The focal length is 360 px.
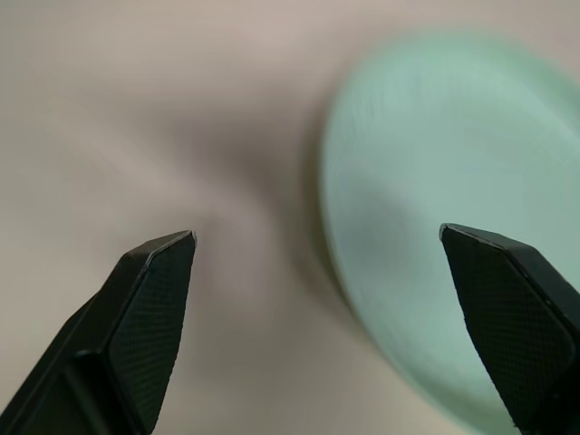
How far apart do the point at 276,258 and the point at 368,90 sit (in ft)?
0.33

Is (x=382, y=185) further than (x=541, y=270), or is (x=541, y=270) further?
(x=382, y=185)

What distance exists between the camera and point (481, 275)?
8.2 centimetres

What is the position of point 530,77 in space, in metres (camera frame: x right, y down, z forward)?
(0.152, -0.086, 0.219)

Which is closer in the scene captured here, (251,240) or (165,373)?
(165,373)

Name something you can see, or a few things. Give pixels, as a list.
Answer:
- green plate (426,227)

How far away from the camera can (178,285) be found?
0.09 metres

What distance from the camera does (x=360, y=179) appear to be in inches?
6.43

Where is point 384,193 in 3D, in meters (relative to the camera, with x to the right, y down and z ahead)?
(0.045, -0.011, 0.162)

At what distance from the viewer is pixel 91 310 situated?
63 millimetres

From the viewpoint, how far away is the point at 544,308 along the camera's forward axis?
62 mm

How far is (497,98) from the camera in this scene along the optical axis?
0.21 meters

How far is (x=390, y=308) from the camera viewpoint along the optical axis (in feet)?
0.45

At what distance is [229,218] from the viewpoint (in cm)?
14.9

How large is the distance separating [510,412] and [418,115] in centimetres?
14.9

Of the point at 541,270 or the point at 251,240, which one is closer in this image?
the point at 541,270

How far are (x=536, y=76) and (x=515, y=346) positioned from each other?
217mm
